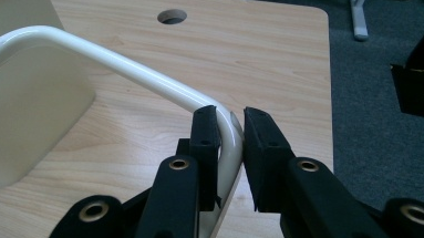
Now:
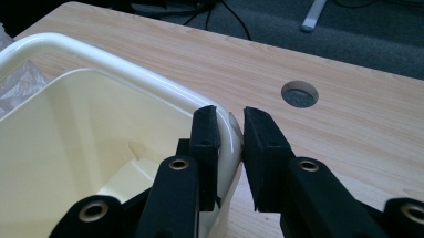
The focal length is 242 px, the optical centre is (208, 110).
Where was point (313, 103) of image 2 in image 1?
[182, 20]
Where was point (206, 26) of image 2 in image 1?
hidden
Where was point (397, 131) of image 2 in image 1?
[241, 30]
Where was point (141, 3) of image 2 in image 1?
hidden
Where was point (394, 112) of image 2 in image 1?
[242, 20]
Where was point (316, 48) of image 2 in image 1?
hidden
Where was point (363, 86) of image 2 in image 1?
[223, 8]
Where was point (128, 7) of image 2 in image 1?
hidden
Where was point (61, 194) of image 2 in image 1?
out of view
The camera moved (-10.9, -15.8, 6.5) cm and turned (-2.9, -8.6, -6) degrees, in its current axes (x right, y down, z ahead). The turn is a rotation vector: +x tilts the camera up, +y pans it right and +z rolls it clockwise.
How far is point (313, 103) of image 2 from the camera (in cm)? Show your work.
Same point in image 1: (182, 20)
Lens distortion: small
Corrected for the turn = (182, 20) rotated by (2.9, 8.6, 6) degrees = (229, 6)
Parallax in y = 6 − 103 = -97 px
Pixels from centre = 6 − 110 = -104 px
Depth = (focal length × move down − pixels from centre × move ahead) / parallax = (242 × (-15.8) − (-104) × 6.5) / (-97) = (-3823.6 − (-676)) / (-97) = -3147.6 / (-97) = 32.4 cm
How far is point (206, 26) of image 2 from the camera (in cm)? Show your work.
Same point in image 1: hidden, so can't triangulate
Estimated depth ≈ 151.8 cm
